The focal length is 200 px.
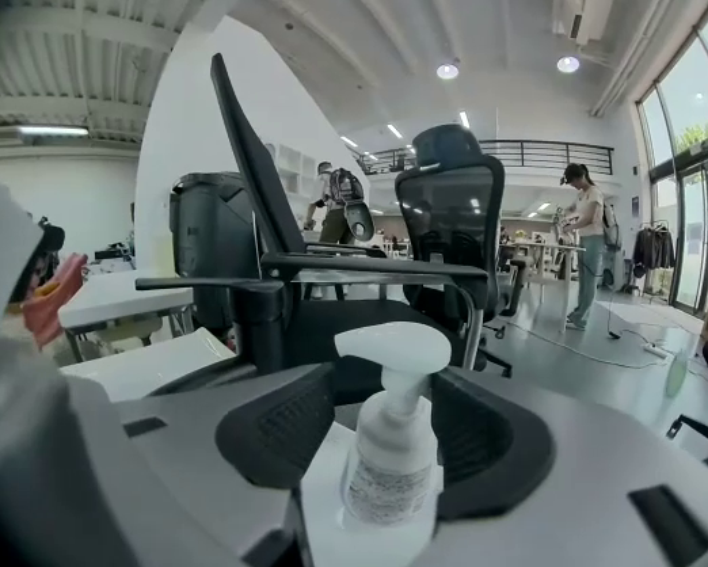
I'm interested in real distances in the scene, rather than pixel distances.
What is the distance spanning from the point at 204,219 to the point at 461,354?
52.96 inches

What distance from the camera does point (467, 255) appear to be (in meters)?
0.737

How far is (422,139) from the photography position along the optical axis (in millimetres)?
677

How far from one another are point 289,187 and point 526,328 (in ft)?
10.214

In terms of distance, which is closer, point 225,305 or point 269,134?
point 225,305

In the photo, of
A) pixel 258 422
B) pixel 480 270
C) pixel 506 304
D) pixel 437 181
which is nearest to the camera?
pixel 258 422

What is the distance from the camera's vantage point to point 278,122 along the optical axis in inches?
89.87

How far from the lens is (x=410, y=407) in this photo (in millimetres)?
89

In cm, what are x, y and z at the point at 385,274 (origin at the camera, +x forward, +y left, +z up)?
(25.1, -3.9, 1.1)

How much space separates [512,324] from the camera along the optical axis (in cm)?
148.2

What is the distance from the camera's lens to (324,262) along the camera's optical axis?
0.773ft

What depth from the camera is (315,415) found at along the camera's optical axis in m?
0.083

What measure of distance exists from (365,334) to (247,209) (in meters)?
1.334

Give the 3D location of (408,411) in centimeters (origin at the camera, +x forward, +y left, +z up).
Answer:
(9.0, -2.5, -6.3)

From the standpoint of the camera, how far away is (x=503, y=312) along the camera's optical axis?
2.613ft

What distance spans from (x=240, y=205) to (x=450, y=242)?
116.3 cm
